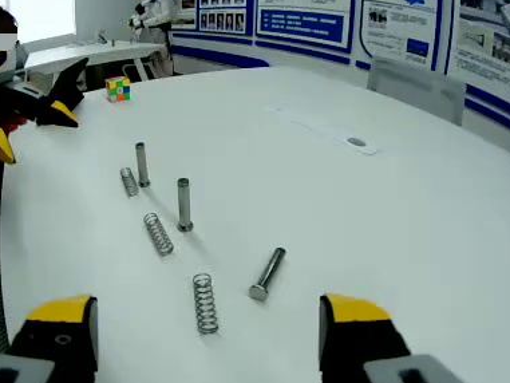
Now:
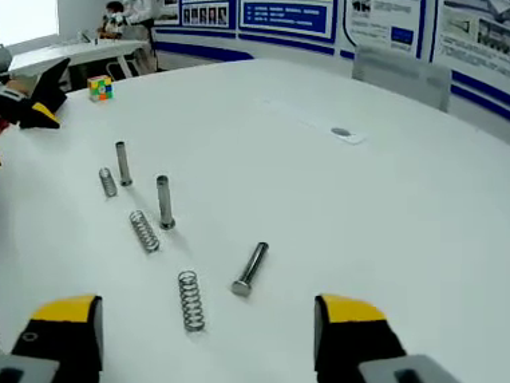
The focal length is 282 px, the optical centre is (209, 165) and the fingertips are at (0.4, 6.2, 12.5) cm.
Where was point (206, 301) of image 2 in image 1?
[220, 305]
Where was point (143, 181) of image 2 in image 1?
[160, 183]
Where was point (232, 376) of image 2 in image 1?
[243, 380]
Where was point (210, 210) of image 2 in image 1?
[227, 214]
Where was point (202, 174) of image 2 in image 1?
[220, 179]
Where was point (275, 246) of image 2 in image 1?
[291, 252]
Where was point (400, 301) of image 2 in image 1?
[408, 306]
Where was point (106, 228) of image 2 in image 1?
[120, 228]
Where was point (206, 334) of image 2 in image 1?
[219, 337]
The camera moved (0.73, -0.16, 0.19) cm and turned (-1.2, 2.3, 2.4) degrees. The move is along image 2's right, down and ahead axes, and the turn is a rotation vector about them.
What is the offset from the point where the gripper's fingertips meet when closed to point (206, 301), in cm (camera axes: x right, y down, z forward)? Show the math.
Same point in image 1: (220, 305)
Lens distortion: too large to triangulate
Depth by eye ~ 21.1 cm
Right of the camera ~ -0.2 cm
Down from the camera ~ 11.1 cm
Offset = (right, down, depth) - fingertips = (-0.2, 11.1, 21.1) - (0.4, 6.2, 12.5) = (-0.6, 4.9, 8.6) cm
Between the fingers? no
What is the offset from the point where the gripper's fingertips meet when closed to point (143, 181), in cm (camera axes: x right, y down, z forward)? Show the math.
Same point in image 1: (160, 183)
Lens distortion: small
Without the rotation = (160, 183) rotated by (1.2, -2.3, -2.4) degrees = (149, 179)
Disparity in x = 149 - 143 = 6 px, too small to triangulate
Depth by eye ~ 36.3 cm
Right of the camera = (x - centre x) * depth / focal length = (143 - 209) * 36.3 / 282 = -8.5 cm
Down from the camera = (y - centre y) * depth / focal length = (181 - 165) * 36.3 / 282 = 2.1 cm
Offset = (right, down, depth) - fingertips = (-8.5, 2.1, 36.3) - (0.4, 6.2, 12.5) = (-8.9, -4.1, 23.8) cm
Between the fingers? no
